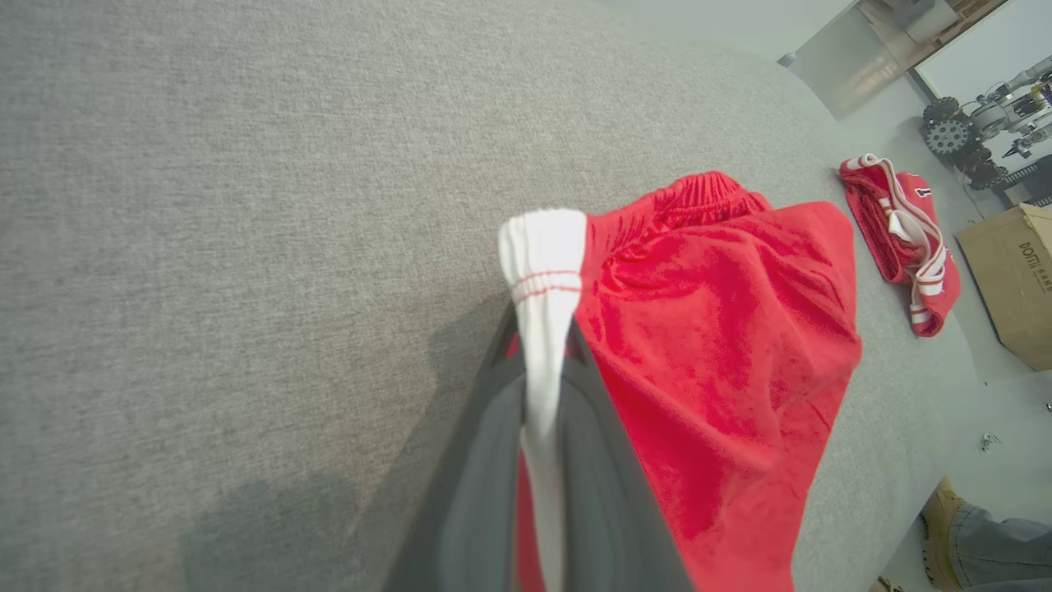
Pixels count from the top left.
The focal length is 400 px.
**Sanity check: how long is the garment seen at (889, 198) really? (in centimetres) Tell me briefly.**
Estimated 15.8 centimetres.

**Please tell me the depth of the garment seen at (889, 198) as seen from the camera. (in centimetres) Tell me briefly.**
Roughly 35.9 centimetres from the viewpoint.

